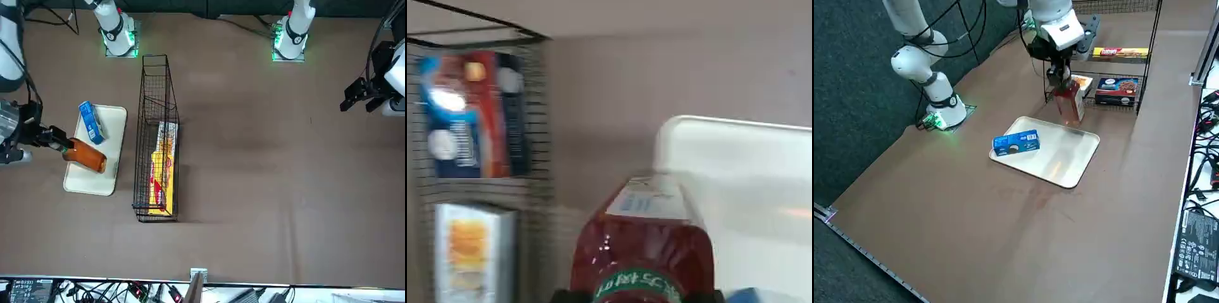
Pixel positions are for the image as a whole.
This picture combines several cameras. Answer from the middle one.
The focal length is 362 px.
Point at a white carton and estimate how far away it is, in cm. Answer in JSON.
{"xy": [475, 260], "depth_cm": 49.6}
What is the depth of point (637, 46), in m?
0.438
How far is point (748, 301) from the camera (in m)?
0.416
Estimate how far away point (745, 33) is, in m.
0.403
